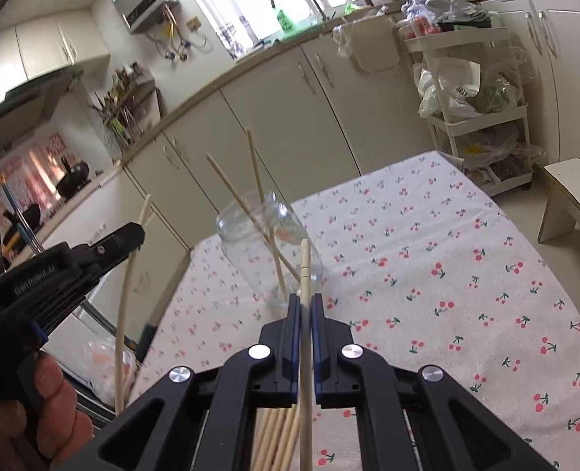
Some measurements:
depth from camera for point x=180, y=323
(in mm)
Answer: Estimated at 355mm.
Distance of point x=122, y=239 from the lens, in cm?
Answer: Its depth is about 14.6cm.
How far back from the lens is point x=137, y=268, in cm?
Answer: Roughly 117.1cm.
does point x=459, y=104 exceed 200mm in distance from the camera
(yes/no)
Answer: Yes
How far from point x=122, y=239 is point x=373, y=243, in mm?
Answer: Somewhere around 258mm.
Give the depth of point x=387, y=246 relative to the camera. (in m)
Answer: Depth: 0.277m.
